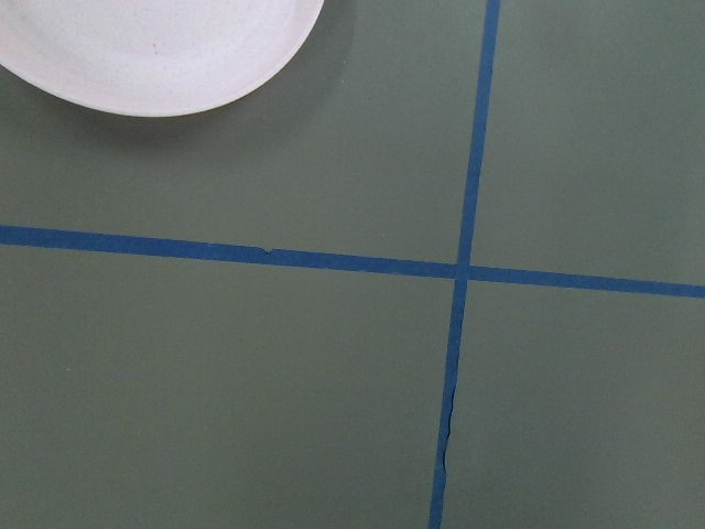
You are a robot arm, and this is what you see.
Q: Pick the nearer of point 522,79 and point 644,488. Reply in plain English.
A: Between point 644,488 and point 522,79, the nearer to the camera turns out to be point 522,79.
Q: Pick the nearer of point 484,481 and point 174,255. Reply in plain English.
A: Between point 174,255 and point 484,481, the nearer to the camera turns out to be point 174,255.
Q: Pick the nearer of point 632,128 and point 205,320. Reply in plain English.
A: Between point 205,320 and point 632,128, the nearer to the camera turns out to be point 205,320.
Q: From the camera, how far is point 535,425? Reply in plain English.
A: From where the picture was taken, point 535,425 is about 383 mm away.
